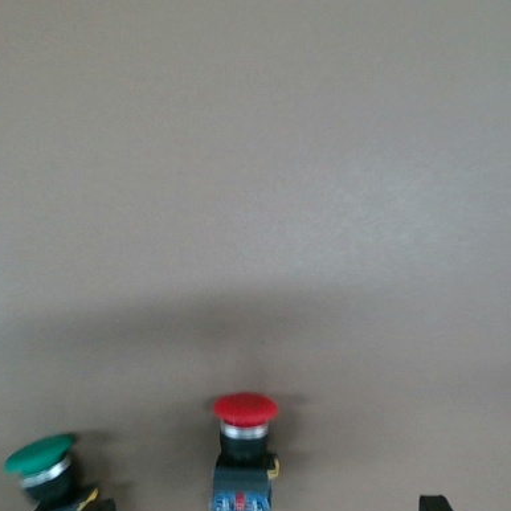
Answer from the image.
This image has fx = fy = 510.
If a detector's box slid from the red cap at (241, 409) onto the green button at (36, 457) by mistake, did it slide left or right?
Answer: Left.
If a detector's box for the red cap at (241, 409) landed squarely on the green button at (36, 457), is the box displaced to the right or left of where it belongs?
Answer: Left.
